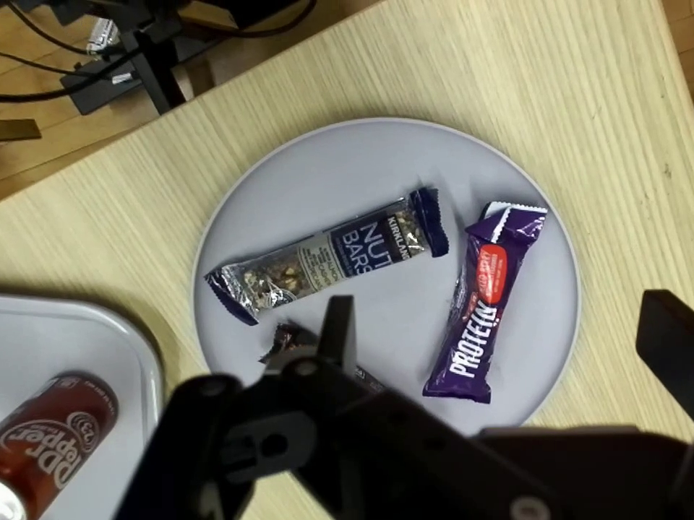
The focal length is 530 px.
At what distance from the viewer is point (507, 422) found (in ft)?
1.27

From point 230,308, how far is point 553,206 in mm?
230

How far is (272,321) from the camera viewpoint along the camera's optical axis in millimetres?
381

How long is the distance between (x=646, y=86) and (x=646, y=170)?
54 millimetres

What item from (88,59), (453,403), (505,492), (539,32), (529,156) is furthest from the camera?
(88,59)

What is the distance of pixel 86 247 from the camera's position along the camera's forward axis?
0.38 metres

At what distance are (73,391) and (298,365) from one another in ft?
1.08

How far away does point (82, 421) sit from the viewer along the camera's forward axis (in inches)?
14.57

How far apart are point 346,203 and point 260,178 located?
0.06 m

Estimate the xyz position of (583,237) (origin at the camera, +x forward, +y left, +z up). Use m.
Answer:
(0.349, -0.163, 0.015)

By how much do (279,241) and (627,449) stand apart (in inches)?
11.63

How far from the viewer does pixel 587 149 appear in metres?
0.33

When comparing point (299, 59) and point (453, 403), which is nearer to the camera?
point (299, 59)

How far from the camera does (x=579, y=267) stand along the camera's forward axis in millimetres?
356

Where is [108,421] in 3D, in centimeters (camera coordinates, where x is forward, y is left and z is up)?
(39.6, 16.9, -11.5)

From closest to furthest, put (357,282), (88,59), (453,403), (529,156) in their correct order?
(529,156) < (357,282) < (453,403) < (88,59)

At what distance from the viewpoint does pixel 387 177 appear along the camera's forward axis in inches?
13.47

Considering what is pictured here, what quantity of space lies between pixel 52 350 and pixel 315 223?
0.702ft

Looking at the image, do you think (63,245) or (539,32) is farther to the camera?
(63,245)

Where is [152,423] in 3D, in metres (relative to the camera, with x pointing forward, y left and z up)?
(0.411, 0.144, -0.122)

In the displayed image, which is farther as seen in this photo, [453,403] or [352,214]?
[453,403]

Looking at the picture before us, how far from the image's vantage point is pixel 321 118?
0.34 metres

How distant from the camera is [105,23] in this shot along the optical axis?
3.120 feet
